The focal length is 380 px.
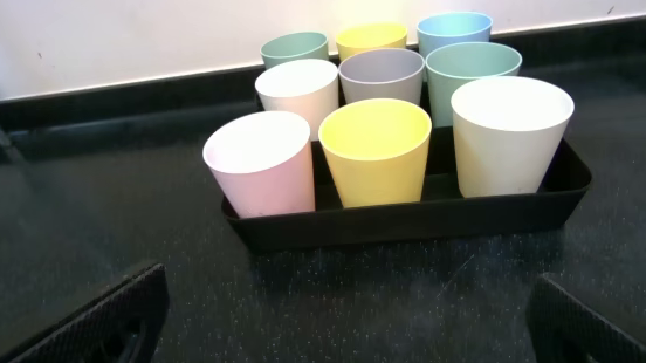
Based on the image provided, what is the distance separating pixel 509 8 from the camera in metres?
0.496

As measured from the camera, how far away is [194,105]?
0.555 m

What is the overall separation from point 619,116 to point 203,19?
50.8 centimetres

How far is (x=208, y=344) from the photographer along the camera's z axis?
0.820ft

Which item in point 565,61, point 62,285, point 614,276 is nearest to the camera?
point 614,276

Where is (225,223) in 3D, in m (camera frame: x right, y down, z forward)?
(-0.089, 0.038, 0.348)

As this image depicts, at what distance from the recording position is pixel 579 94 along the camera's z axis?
0.420m

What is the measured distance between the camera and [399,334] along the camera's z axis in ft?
0.773

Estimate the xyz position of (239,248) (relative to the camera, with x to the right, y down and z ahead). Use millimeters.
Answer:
(-69, 56, 316)

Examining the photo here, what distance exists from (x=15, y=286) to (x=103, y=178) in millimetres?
147

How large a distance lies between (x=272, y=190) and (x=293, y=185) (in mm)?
17

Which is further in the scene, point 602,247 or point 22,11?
point 22,11

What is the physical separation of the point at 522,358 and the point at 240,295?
0.186 meters

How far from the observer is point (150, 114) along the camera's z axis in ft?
1.837

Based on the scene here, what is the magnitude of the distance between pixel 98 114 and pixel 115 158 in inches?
5.72

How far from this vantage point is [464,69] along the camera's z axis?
0.378 m

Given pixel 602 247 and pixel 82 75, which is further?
pixel 82 75

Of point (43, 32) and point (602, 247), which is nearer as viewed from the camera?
point (602, 247)

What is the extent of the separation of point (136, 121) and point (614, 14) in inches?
26.63

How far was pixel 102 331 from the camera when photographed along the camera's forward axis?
0.073 meters

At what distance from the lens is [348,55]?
424 millimetres

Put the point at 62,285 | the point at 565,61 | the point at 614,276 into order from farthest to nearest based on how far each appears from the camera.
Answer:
the point at 565,61 > the point at 62,285 > the point at 614,276

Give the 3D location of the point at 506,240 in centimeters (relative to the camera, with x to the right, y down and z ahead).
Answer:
(13.6, 4.4, 27.9)
